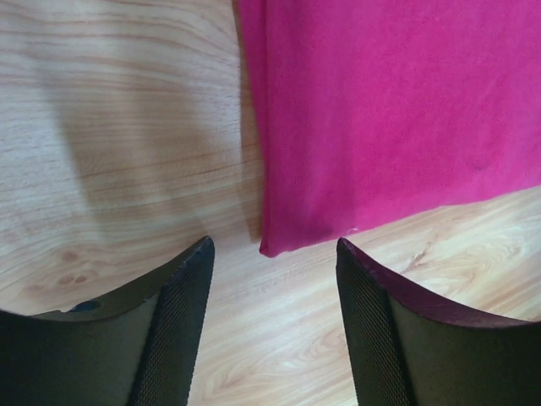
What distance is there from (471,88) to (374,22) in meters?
0.073

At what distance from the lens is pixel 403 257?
0.689 ft

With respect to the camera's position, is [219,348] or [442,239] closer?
[219,348]

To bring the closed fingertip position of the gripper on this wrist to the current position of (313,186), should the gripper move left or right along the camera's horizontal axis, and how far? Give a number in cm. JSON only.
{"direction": "right", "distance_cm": 1.8}

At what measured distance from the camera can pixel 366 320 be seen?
0.326 feet

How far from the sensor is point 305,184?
0.493ft

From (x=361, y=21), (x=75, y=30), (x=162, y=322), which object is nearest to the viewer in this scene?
(x=162, y=322)

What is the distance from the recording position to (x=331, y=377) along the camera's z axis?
226mm

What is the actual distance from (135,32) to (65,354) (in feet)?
0.344

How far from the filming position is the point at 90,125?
11.7cm

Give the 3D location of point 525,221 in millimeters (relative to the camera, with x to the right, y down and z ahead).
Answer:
(192, 12, 252)

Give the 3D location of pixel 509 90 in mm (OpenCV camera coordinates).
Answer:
(130, -64, 181)

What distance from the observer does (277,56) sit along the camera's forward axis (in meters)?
0.127

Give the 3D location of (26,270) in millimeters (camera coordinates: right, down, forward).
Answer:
(-96, 25, 126)

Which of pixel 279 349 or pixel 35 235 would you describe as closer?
pixel 35 235

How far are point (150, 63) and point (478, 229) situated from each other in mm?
230

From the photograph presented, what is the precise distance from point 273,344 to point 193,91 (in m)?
0.145

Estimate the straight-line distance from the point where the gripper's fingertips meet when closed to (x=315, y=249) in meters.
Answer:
0.037

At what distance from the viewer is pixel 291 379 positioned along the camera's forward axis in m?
0.210

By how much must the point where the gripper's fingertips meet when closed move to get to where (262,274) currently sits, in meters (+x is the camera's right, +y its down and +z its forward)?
(-0.006, 0.015, 0.022)

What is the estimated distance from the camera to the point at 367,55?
0.141 m

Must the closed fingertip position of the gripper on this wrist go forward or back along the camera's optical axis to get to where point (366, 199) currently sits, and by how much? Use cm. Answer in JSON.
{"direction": "forward", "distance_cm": 2.0}

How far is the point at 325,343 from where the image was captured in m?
0.210

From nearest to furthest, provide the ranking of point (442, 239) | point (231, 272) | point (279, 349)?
point (231, 272)
point (279, 349)
point (442, 239)

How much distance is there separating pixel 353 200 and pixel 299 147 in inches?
1.73

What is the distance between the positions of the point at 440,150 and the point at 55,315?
0.600 feet

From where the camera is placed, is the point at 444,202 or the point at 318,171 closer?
the point at 318,171
